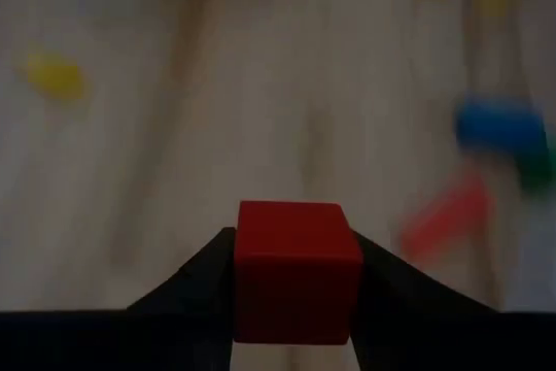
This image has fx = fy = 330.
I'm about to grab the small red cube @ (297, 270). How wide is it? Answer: 0.031 meters
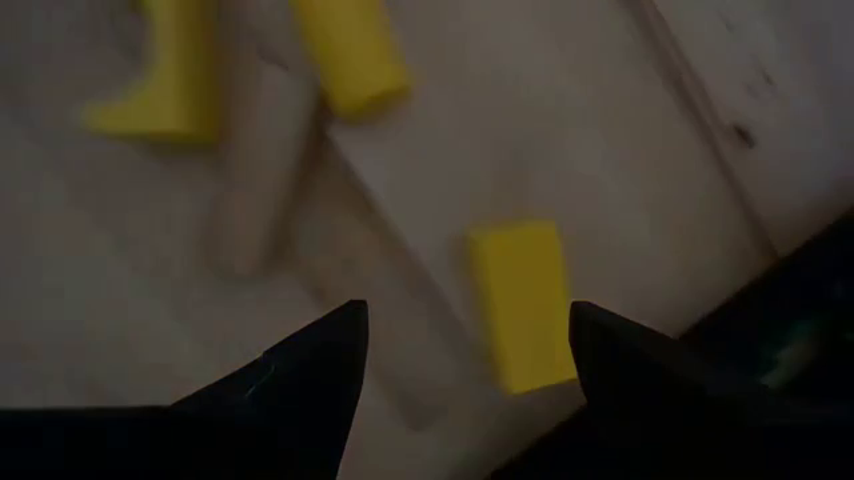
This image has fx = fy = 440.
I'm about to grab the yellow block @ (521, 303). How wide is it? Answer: 0.032 meters
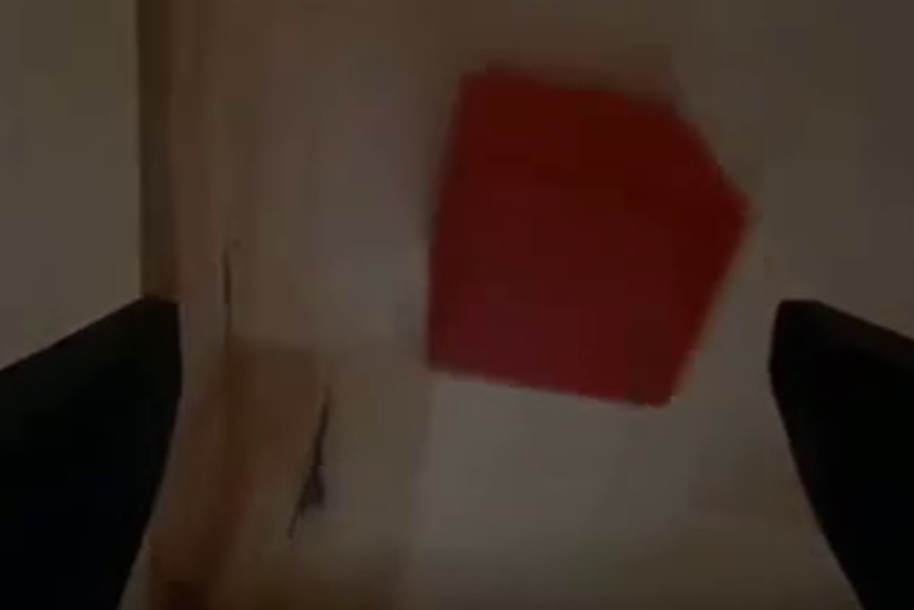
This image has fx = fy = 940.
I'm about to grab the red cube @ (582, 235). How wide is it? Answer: 0.039 meters
